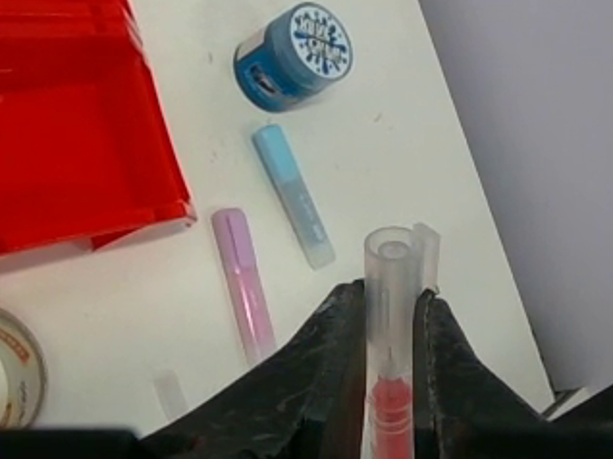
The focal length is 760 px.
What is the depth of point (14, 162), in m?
0.449
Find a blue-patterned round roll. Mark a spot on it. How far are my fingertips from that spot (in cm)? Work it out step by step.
Where the fingertips would meet: pixel (389, 309), depth ≈ 14.9 cm
Blue-patterned round roll: pixel (295, 56), depth ≈ 55.2 cm
Ahead = object depth - fingertip depth = 55.2 - 14.9 = 40.3 cm
Right of the fingertips ≈ -8.4 cm
Down from the fingertips ≈ -13.9 cm
Distance = √(ahead² + right² + down²) = √(40.3² + (-8.4)² + (-13.9)²) = 43.4 cm
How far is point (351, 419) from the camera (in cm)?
12.0
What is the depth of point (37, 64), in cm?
43.5
